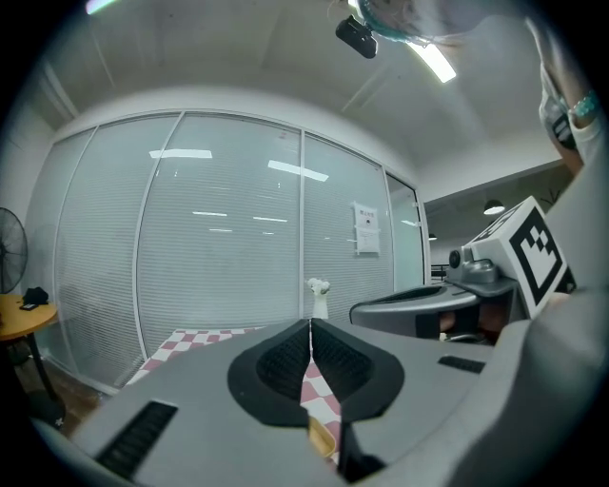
between the point at 206,321 and the point at 370,118 which is further from camera
Answer:
the point at 370,118
Given the point at 395,172 and the point at 280,306, return the one farther from the camera.
Answer:
the point at 395,172
For this image, is the point at 379,140 less than 80cm away from the camera?
Answer:
no
distance from camera to the point at 327,178? Roughly is fine.
Answer:
120cm
How distant is the point at 379,140 from the point at 259,237? Roughly is fine.
Answer:
216cm
What's the distance from my viewpoint to the point at 259,237? Roughly is fine.
Answer:
91cm
If I drew a straight line from the point at 395,172 to the point at 280,306, how long would it be? Roughly is fine.
Answer:
217cm
